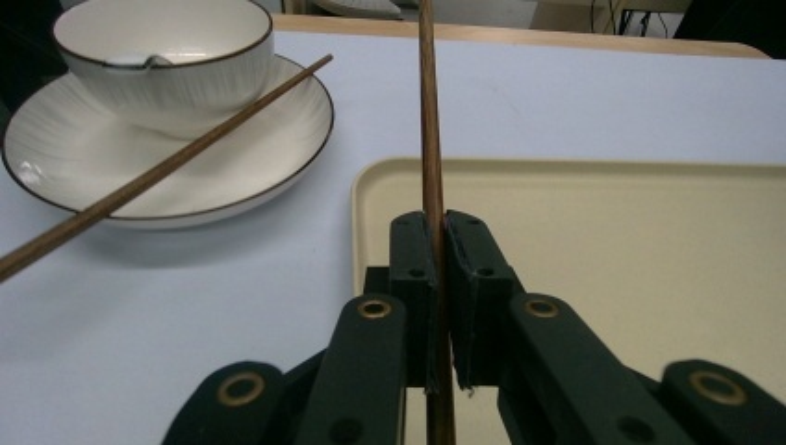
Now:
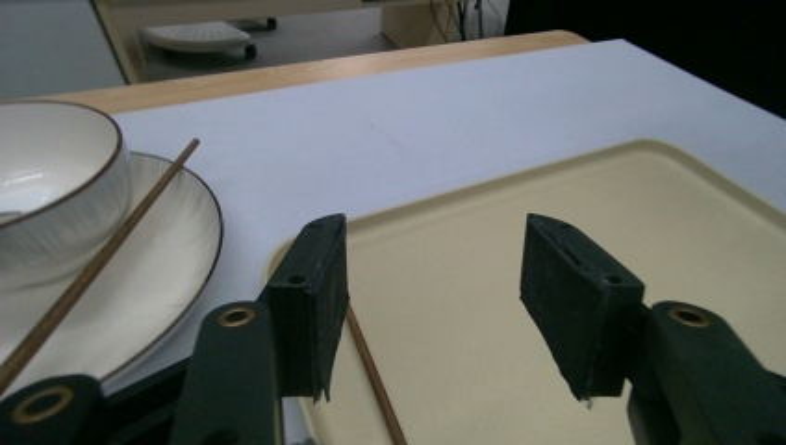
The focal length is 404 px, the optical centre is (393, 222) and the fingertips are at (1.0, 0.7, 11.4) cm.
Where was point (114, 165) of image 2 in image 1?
[259, 47]
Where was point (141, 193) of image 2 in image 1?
[274, 85]
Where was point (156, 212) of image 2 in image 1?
[282, 105]
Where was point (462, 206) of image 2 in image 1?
[567, 180]
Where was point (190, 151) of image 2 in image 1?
[322, 63]
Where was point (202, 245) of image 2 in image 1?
[308, 144]
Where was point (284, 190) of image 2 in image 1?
[394, 121]
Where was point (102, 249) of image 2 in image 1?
[232, 118]
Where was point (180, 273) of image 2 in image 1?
[284, 161]
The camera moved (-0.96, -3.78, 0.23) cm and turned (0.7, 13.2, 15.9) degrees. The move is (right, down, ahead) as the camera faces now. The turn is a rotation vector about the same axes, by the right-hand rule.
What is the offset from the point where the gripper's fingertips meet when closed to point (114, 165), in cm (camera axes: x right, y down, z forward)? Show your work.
Same point in image 1: (259, 47)
Lens distortion: small
Without the rotation = (259, 47) rotated by (-0.7, -13.2, -15.9) degrees = (97, 93)
Parallax in y = 93 - 165 = -72 px
Pixels from centre = 93 - 222 = -129 px
Depth = (focal length * move down - pixels from centre * move ahead) / parallax = (404 * (-3.78) - (-129) * 0.23) / (-72) = (-1527.12 - (-29.67)) / (-72) = -1497.45 / (-72) = 20.8 cm
Right of the camera: about -14.6 cm
Down from the camera: about -3.0 cm
From the fingertips = (right, down, depth) - fingertips = (-14.6, -3.0, 20.8) - (1.0, 0.7, 11.4) = (-15.6, -3.7, 9.4) cm
Between the fingers? no
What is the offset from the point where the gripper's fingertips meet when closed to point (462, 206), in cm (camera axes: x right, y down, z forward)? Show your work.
Same point in image 1: (567, 180)
Lens distortion: small
Without the rotation = (567, 180) rotated by (-0.7, -13.2, -15.9) degrees = (450, 157)
Parallax in y = 157 - 206 = -49 px
Pixels from centre = 157 - 222 = -65 px
Depth = (focal length * move down - pixels from centre * move ahead) / parallax = (404 * (-3.78) - (-65) * 0.23) / (-49) = (-1527.12 - (-14.95)) / (-49) = -1512.17 / (-49) = 30.9 cm
Right of the camera = (x - centre x) * depth / focal length = (462 - 393) * 30.9 / 404 = 5.3 cm
Down from the camera = (y - centre y) * depth / focal length = (206 - 222) * 30.9 / 404 = -1.2 cm
From the fingertips = (right, down, depth) - fingertips = (5.3, -1.2, 30.9) - (1.0, 0.7, 11.4) = (4.3, -1.9, 19.5) cm
Between the fingers? no
